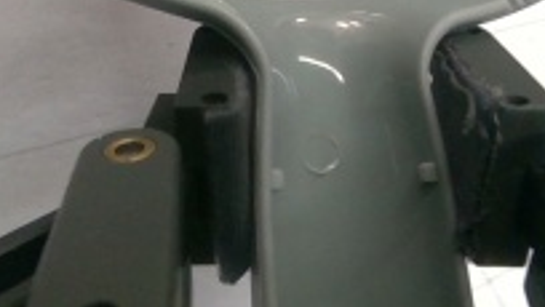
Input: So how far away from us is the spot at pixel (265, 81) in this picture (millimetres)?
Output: 92 millimetres
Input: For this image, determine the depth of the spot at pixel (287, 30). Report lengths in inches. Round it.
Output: 4 inches
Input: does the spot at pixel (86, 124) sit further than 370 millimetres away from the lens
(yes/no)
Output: No
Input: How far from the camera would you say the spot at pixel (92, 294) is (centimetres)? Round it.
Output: 6 centimetres
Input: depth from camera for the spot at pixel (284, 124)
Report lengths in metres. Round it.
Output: 0.09 metres
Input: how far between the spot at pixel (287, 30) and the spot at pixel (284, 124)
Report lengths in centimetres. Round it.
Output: 2 centimetres
